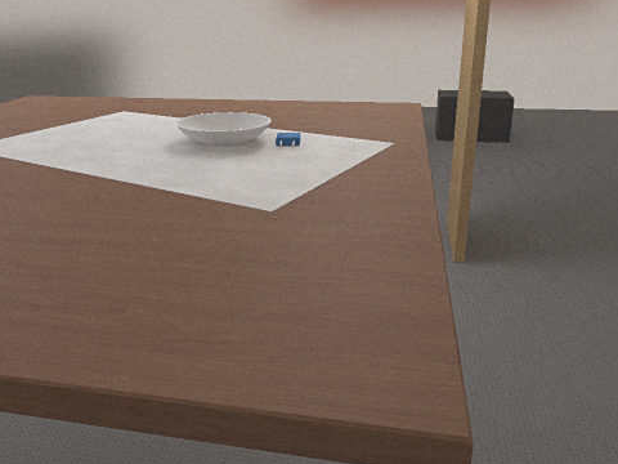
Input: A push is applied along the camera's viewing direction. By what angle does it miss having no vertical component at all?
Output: 22 degrees
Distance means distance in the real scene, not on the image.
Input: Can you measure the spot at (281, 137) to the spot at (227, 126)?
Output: 13.4 cm
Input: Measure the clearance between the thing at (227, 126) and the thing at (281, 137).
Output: 1.9 cm
